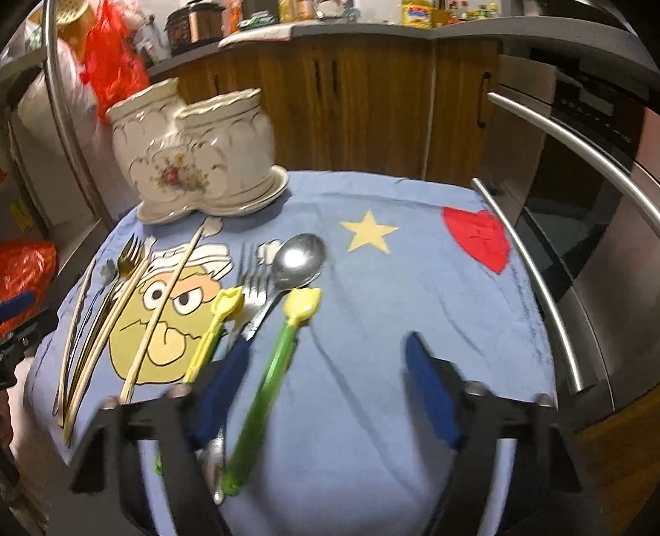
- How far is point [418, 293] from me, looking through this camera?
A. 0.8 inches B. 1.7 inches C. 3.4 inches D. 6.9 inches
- D
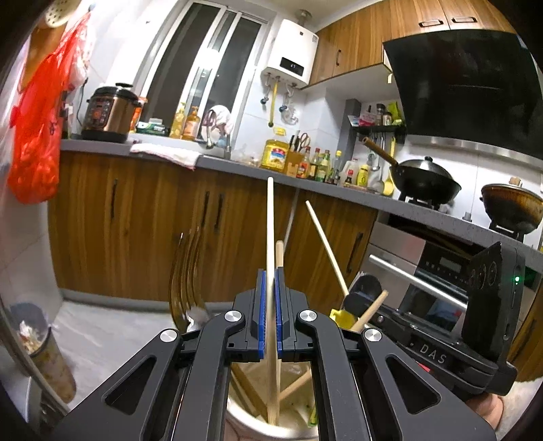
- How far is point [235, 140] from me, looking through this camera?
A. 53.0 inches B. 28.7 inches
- A
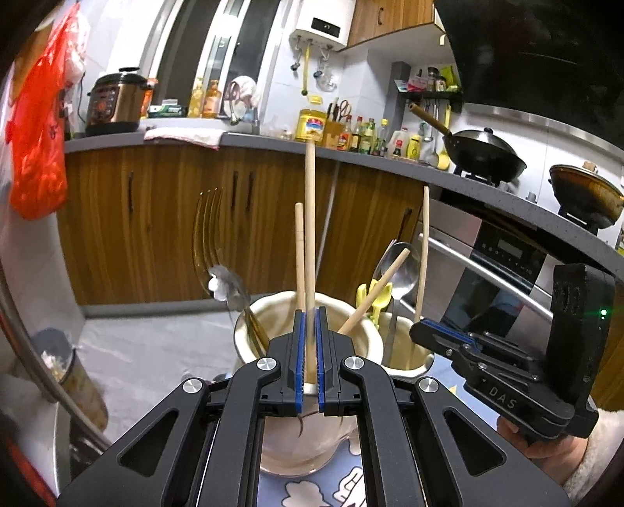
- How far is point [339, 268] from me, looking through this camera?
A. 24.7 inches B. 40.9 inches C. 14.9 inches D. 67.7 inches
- B
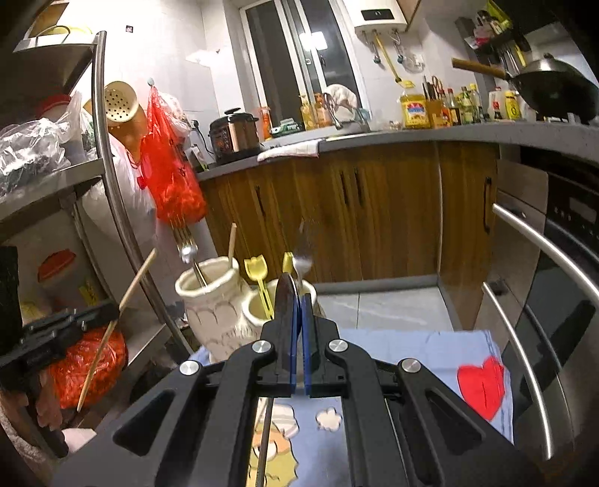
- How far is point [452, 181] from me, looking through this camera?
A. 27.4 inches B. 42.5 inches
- A
